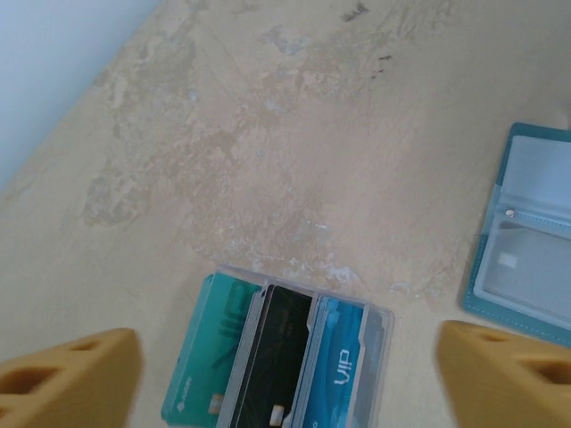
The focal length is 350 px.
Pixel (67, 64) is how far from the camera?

46.9 cm

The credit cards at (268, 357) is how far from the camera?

21.1 cm

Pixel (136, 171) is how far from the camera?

37.0 cm

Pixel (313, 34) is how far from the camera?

37.7 cm

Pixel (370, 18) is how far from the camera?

36.5 cm

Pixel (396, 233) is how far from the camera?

27.6 cm

